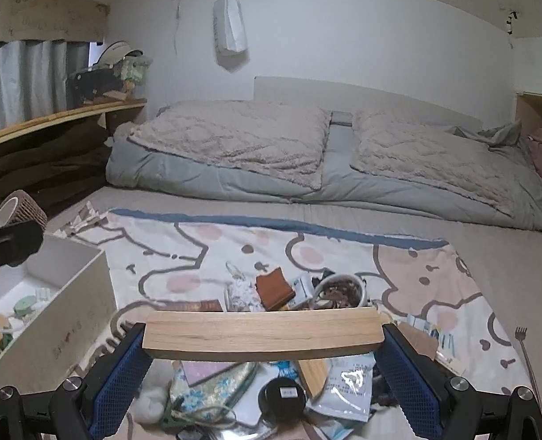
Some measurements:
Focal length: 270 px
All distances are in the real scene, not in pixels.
Please determine how far apart the point at (385, 150) and the point at (335, 150) are.
19.3 cm

Is the point at (385, 150) less than 150 cm away from where the picture was taken? (yes/no)
yes

Relative to the camera, is the point at (388, 288) farther off than the point at (379, 27)? (yes/no)
no

how far past the point at (348, 406) is the point at (313, 78), depth-wise
87.6 cm

